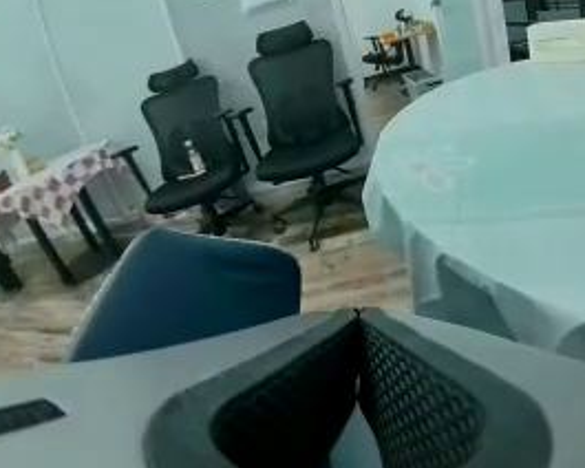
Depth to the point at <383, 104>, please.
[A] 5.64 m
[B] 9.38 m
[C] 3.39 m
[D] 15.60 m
[C] 3.39 m
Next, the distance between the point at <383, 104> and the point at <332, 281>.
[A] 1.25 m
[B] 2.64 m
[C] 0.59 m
[B] 2.64 m
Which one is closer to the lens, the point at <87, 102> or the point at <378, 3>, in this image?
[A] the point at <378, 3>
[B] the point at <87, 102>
[B] the point at <87, 102>
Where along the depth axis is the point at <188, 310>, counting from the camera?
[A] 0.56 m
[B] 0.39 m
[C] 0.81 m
[B] 0.39 m
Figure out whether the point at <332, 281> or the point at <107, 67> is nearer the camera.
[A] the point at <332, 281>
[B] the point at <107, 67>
[A] the point at <332, 281>
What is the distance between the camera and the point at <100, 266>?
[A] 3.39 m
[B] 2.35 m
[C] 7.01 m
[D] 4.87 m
[B] 2.35 m
